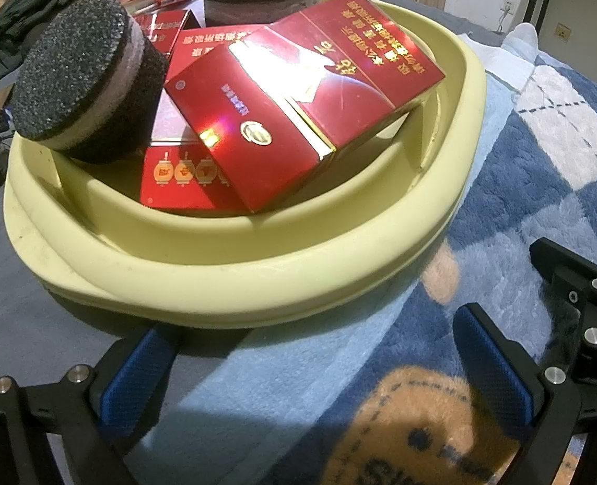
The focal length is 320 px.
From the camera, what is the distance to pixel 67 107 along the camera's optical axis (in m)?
0.077

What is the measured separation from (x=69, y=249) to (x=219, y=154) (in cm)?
5.5

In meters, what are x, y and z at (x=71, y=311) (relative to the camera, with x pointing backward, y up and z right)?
(-0.106, -0.030, -0.093)

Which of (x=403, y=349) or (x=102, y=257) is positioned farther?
(x=403, y=349)

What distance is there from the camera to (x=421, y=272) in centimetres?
11.5

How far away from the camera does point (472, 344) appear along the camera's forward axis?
0.299 ft

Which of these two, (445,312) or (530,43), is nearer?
(445,312)

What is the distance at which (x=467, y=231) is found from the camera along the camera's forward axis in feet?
0.402

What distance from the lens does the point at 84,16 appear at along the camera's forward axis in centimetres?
7.6

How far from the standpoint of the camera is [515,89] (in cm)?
16.7

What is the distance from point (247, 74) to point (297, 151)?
3.0 cm

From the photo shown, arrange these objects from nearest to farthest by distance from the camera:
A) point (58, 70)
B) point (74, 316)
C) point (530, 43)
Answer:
1. point (58, 70)
2. point (74, 316)
3. point (530, 43)

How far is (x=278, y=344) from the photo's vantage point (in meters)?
0.103

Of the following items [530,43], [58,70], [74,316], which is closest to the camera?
[58,70]

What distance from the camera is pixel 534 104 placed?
0.160m

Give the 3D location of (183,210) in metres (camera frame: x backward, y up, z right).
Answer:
(-0.102, 0.010, -0.038)

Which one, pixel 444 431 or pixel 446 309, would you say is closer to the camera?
pixel 444 431

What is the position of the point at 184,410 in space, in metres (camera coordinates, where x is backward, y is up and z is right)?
(-0.091, -0.056, -0.038)

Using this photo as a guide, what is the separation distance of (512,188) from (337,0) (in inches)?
4.59

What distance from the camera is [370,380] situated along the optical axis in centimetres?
9.6

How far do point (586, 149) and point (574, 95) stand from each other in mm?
76

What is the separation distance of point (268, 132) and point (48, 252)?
8.2 centimetres

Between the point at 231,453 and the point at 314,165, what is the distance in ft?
0.302
